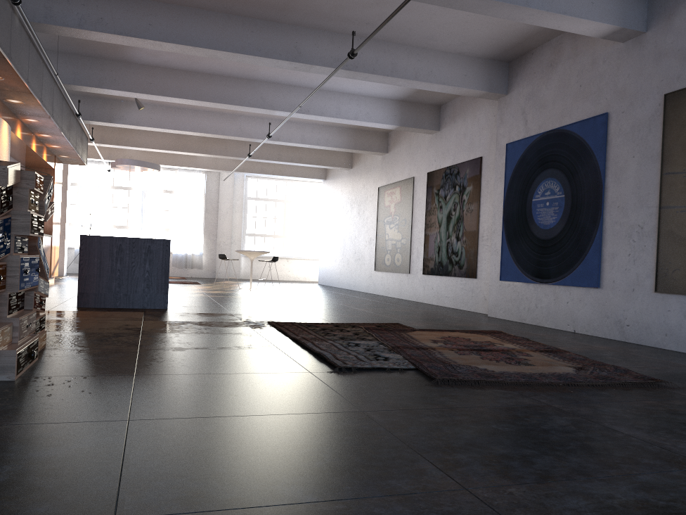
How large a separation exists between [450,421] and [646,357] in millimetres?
3514

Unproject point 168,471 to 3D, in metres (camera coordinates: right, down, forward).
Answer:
(-0.60, 0.74, 2.16)

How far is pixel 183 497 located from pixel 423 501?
0.75 metres

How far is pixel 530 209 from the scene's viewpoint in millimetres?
8825

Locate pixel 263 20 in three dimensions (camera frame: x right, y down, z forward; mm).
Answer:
(-1066, -3190, 8516)

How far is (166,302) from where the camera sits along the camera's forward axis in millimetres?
8709

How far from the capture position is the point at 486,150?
10.6m

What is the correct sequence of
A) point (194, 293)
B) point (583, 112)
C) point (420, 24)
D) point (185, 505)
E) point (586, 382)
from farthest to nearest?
point (194, 293) > point (420, 24) > point (583, 112) > point (586, 382) > point (185, 505)

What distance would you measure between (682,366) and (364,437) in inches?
147

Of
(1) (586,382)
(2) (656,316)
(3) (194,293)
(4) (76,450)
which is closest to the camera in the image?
(4) (76,450)

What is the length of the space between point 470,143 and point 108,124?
7.75 meters

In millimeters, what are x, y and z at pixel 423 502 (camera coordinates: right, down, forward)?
(255, 774, 1943)

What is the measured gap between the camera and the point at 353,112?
39.1 feet

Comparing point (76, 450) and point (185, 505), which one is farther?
point (76, 450)

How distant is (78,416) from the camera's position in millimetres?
2844

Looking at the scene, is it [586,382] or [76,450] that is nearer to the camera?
[76,450]

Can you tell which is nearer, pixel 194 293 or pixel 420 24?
pixel 420 24

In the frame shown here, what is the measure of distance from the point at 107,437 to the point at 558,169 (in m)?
7.13

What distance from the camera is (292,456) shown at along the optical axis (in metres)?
2.36

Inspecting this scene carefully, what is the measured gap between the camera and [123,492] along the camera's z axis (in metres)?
1.96

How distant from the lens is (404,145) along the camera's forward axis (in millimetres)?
14198

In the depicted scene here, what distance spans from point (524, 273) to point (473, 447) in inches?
263

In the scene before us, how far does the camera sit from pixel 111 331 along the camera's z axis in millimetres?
5956
